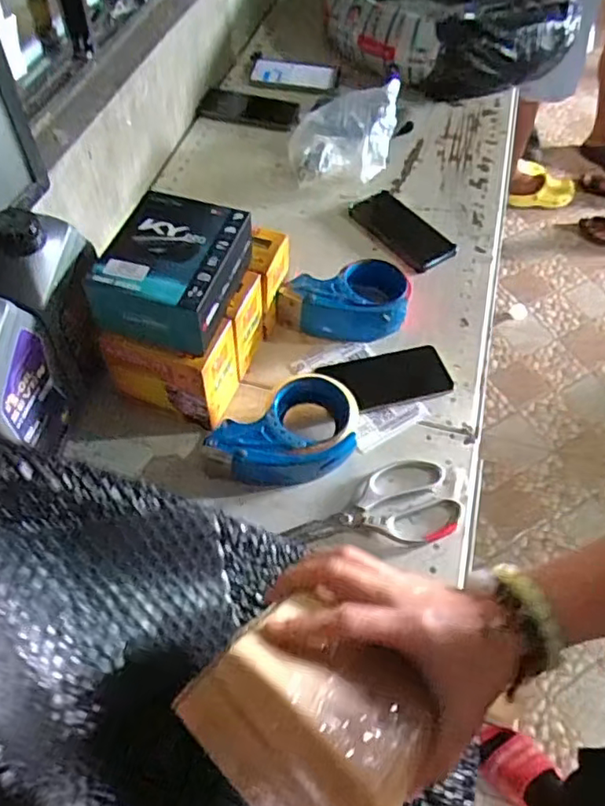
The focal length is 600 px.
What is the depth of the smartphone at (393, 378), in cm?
71.8
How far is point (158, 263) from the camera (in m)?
0.58
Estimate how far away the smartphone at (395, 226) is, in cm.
88.0
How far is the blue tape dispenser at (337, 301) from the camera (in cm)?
76.1
